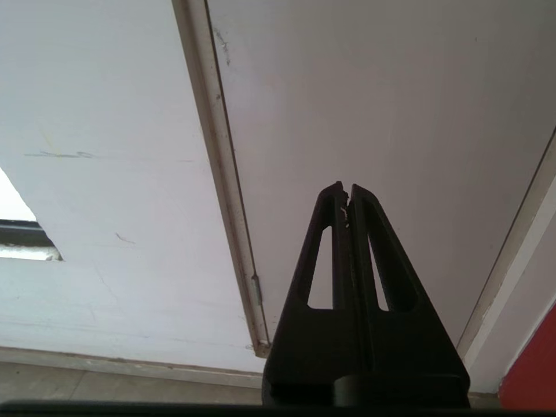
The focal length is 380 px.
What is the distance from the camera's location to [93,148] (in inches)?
26.44

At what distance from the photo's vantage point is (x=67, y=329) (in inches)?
44.91

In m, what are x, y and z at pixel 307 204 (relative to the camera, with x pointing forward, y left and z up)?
(0.703, -0.057, 0.007)

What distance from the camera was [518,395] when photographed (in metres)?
0.83

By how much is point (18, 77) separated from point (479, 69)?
2.208 ft

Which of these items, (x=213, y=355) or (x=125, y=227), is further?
(x=213, y=355)

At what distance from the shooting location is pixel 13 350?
1.29m

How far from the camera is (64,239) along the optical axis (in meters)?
0.85

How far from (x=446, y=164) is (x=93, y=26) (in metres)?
0.55

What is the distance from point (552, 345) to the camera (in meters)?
0.70

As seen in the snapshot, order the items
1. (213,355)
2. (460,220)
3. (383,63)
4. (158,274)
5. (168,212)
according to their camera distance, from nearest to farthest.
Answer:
1. (383,63)
2. (460,220)
3. (168,212)
4. (158,274)
5. (213,355)

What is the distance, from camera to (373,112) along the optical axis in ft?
1.85

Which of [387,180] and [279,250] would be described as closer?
[387,180]

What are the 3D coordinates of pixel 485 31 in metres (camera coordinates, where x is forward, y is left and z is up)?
(0.462, -0.266, 0.228)

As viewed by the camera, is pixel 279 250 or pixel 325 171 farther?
pixel 279 250

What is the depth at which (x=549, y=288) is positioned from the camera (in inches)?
26.77

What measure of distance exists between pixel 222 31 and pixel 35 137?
0.39m

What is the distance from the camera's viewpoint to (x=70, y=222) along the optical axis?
812 millimetres

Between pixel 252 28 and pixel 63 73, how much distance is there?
0.29 meters

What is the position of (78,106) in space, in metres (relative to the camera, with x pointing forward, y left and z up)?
(0.622, 0.309, 0.159)

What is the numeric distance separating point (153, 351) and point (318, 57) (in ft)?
3.20

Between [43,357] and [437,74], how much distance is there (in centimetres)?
140.1

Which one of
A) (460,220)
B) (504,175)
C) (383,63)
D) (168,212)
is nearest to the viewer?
(383,63)
